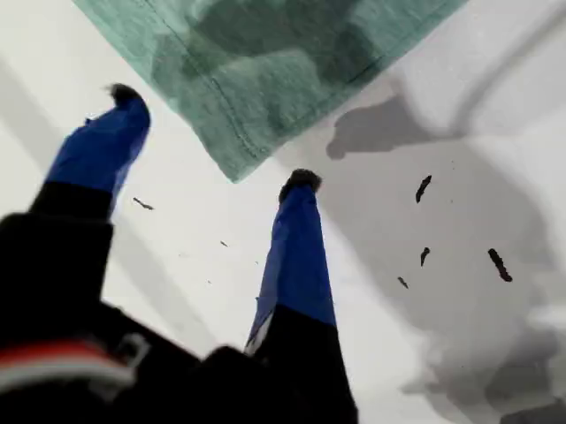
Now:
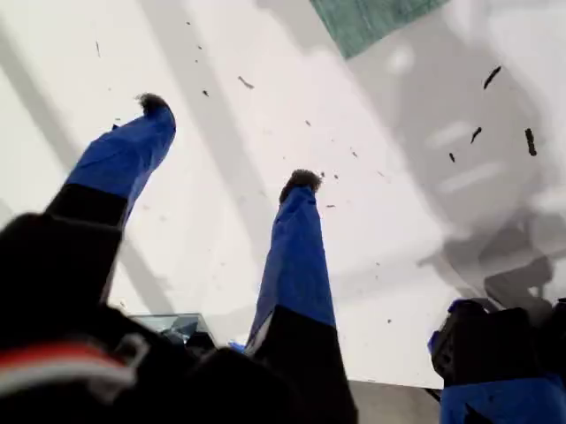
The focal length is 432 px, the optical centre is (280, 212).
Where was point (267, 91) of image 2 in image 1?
[171, 213]
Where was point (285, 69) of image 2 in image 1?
[182, 189]
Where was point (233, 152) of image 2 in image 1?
[156, 277]
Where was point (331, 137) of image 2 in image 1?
[255, 260]
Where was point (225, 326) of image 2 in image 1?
out of view
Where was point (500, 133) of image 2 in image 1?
[456, 255]
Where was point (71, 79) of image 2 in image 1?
out of view
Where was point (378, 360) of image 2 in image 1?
out of view
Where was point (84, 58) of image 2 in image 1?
out of view
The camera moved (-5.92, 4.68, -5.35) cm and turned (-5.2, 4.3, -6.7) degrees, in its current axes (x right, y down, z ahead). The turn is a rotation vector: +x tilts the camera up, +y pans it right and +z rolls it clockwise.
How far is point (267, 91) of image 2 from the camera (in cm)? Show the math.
Same point in image 1: (171, 213)
Lens distortion: small
Without the rotation = (171, 213) rotated by (5.2, -4.3, 6.7) degrees = (138, 158)
Disparity in x = 138 - 267 = -129 px
Pixels from centre = 138 - 280 = -142 px
Depth = (focal length * move right - pixels from centre * move ahead) / disparity = (432 * (-5.92) - (-142) * (-5.35)) / (-129) = (-2557.44 - 759.7) / (-129) = -3317.14 / (-129) = 25.7 cm
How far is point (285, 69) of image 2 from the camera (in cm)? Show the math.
Same point in image 1: (182, 189)
Lens distortion: small
Without the rotation = (182, 189) rotated by (5.2, -4.3, 6.7) degrees = (152, 135)
Disparity in x = 152 - 285 = -133 px
Pixels from centre = 152 - 280 = -128 px
Depth = (focal length * move right - pixels from centre * move ahead) / disparity = (432 * (-5.92) - (-128) * (-5.35)) / (-133) = (-2557.44 - 684.8) / (-133) = -3242.24 / (-133) = 24.4 cm
